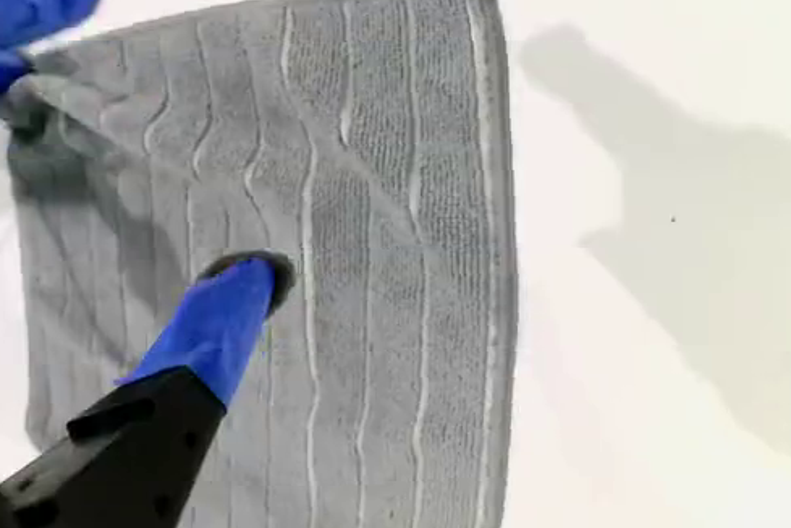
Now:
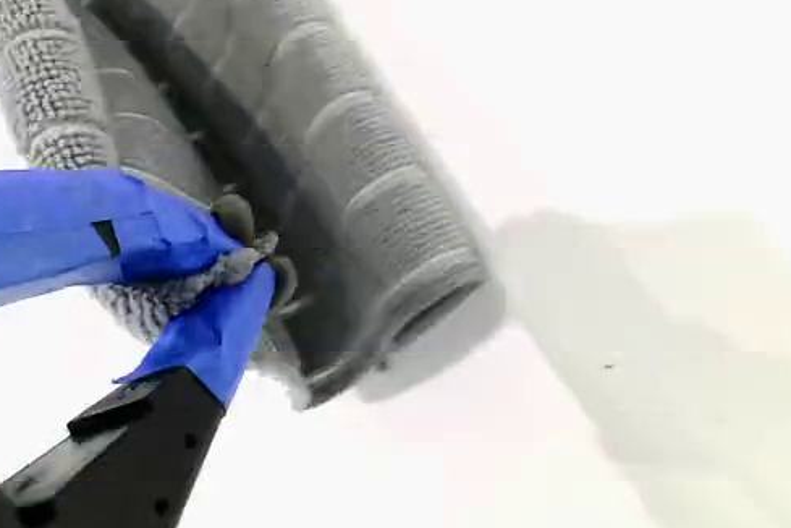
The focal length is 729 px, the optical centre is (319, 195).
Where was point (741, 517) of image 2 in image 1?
out of view
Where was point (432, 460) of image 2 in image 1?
out of view
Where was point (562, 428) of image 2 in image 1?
out of view
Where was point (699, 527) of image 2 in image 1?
out of view
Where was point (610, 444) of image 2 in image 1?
out of view
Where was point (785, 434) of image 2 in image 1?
out of view
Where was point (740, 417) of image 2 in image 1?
out of view
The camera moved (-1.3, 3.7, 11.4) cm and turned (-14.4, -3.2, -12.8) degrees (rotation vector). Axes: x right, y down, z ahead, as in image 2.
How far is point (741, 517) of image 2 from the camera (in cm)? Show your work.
In image 1: out of view, so can't triangulate
Depth by eye ≈ 14.4 cm
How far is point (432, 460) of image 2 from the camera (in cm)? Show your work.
In image 1: out of view, so can't triangulate
Depth by eye ≈ 21.0 cm
